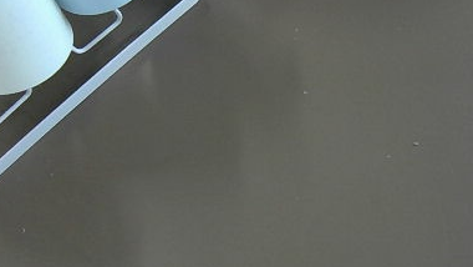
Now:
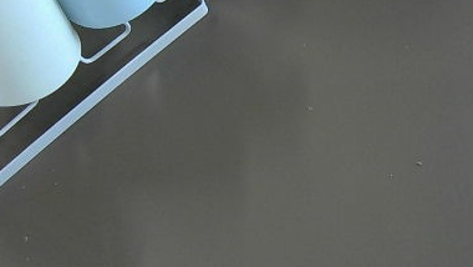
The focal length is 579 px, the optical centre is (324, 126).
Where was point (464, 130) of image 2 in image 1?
[459, 109]
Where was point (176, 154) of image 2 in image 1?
[171, 141]
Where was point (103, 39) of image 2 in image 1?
[95, 28]
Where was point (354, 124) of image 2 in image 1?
[349, 106]
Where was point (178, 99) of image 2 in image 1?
[172, 87]
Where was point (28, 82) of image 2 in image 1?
[20, 70]
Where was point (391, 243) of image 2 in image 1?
[390, 224]
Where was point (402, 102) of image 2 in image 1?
[397, 83]
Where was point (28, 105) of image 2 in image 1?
[20, 95]
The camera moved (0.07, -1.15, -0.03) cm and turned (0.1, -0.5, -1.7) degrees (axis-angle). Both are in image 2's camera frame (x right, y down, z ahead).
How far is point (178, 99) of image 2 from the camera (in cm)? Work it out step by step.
In image 1: (172, 87)
Lens distortion: small
With the camera's turn undone = (172, 87) rotated by (-0.1, 0.5, 1.7) degrees = (179, 84)
Disparity in y = 84 − 99 = -15 px
Pixels from centre = 84 − 126 = -42 px
Depth = (focal length × move down − pixels from centre × move ahead) ÷ disparity = (579 × (-1.15) − (-42) × (-0.03)) ÷ (-15) = (-665.85 − 1.26) ÷ (-15) = -667.11 ÷ (-15) = 44.5 cm
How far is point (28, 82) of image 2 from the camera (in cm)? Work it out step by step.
In image 1: (20, 70)
Lens distortion: small
With the camera's turn undone = (20, 70) rotated by (-0.1, 0.5, 1.7) degrees = (28, 62)
Disparity in y = 62 − 82 = -20 px
Pixels from centre = 62 − 126 = -64 px
Depth = (focal length × move down − pixels from centre × move ahead) ÷ disparity = (579 × (-1.15) − (-64) × (-0.03)) ÷ (-20) = (-665.85 − 1.92) ÷ (-20) = -667.77 ÷ (-20) = 33.4 cm
